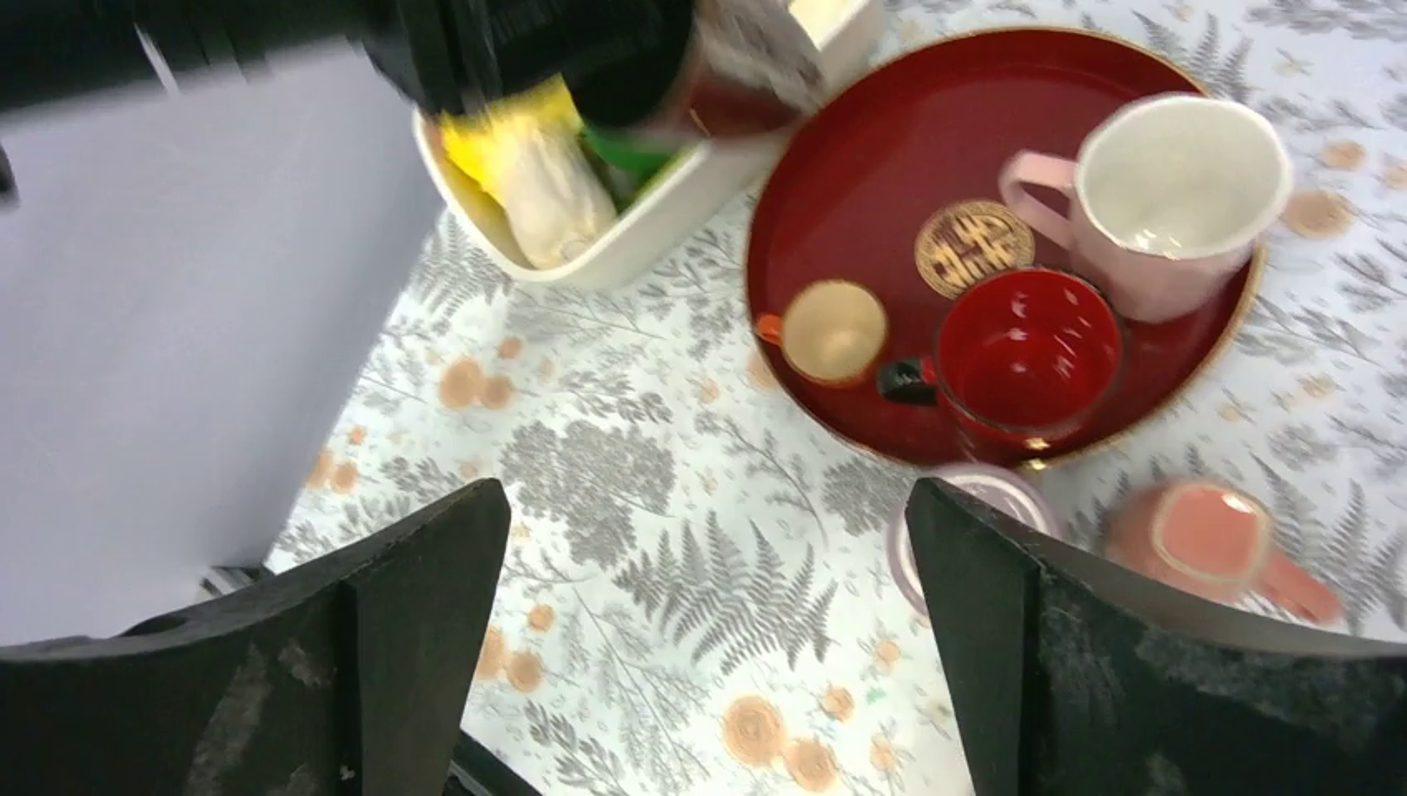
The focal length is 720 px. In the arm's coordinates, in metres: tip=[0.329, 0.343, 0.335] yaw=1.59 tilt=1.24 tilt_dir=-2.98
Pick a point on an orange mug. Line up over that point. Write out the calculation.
Orange mug: pixel (828, 332)
Going straight down, the gripper lands at: (923, 596)
Offset right in the image ≈ -0.031 m
Offset up in the image ≈ 0.150 m
Image right, in the arm's axes = (cos(yaw), sin(yaw)) = (cos(1.59), sin(1.59)) = (-0.019, 1.000)
Image up, in the arm's axes = (-sin(yaw), cos(yaw)) = (-1.000, -0.019)
Move = offset right · image right + offset up · image up = -0.031 · (-0.019, 1.000) + 0.150 · (-1.000, -0.019) = (-0.149, -0.034) m
Goal = tip + move = (0.329, 0.343) + (-0.149, -0.034) = (0.180, 0.309) m
Distance to move = √((-0.149)² + (-0.034)²) = 0.153 m
Lined up already (within 0.02 m)? 0.153 ≥ 0.02, so no
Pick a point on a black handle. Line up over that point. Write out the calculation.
Black handle: pixel (901, 382)
Going straight down, the gripper lands at: (923, 596)
Offset right in the image ≈ 0.010 m (measured parallel to the ground, though from here the point appears left of the landing spot)
Offset up in the image ≈ 0.106 m
Image right, in the arm's axes = (cos(yaw), sin(yaw)) = (cos(1.59), sin(1.59)) = (-0.019, 1.000)
Image up, in the arm's axes = (-sin(yaw), cos(yaw)) = (-1.000, -0.019)
Move = offset right · image right + offset up · image up = 0.010 · (-0.019, 1.000) + 0.106 · (-1.000, -0.019) = (-0.106, 0.008) m
Goal = tip + move = (0.329, 0.343) + (-0.106, 0.008) = (0.223, 0.351) m
Distance to move = √((-0.106)² + 0.008²) = 0.106 m
Lined up already (within 0.02 m)? 0.106 ≥ 0.02, so no
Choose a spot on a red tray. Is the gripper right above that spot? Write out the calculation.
Red tray: pixel (896, 156)
Going straight down, the gripper lands at: (923, 596)
Offset right in the image ≈ 0.015 m (measured parallel to the ground, though from here the point appears left of the landing spot)
Offset up in the image ≈ 0.299 m
Image right, in the arm's axes = (cos(yaw), sin(yaw)) = (cos(1.59), sin(1.59)) = (-0.019, 1.000)
Image up, in the arm's axes = (-sin(yaw), cos(yaw)) = (-1.000, -0.019)
Move = offset right · image right + offset up · image up = 0.015 · (-0.019, 1.000) + 0.299 · (-1.000, -0.019) = (-0.299, 0.009) m
Goal = tip + move = (0.329, 0.343) + (-0.299, 0.009) = (0.030, 0.352) m
Distance to move = √((-0.299)² + 0.009²) = 0.299 m
Lined up (within 0.02 m)? 0.299 ≥ 0.02, so no
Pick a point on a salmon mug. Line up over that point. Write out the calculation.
Salmon mug: pixel (1175, 183)
Going straight down, the gripper lands at: (923, 596)
Offset right in the image ≈ 0.146 m
Offset up in the image ≈ 0.169 m
Image right, in the arm's axes = (cos(yaw), sin(yaw)) = (cos(1.59), sin(1.59)) = (-0.019, 1.000)
Image up, in the arm's axes = (-sin(yaw), cos(yaw)) = (-1.000, -0.019)
Move = offset right · image right + offset up · image up = 0.146 · (-0.019, 1.000) + 0.169 · (-1.000, -0.019) = (-0.172, 0.143) m
Goal = tip + move = (0.329, 0.343) + (-0.172, 0.143) = (0.157, 0.486) m
Distance to move = √((-0.172)² + 0.143²) = 0.224 m
Lined up already (within 0.02 m)? 0.224 ≥ 0.02, so no
